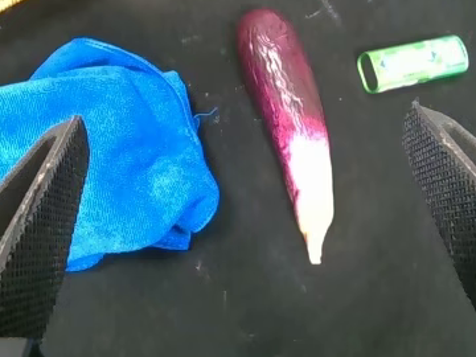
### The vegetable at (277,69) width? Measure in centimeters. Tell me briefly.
It's about 3.5 centimeters across.

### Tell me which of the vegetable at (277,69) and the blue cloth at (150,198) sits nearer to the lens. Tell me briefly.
The blue cloth is the nearer one.

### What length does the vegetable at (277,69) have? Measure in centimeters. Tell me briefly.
It comes to about 15.0 centimeters.

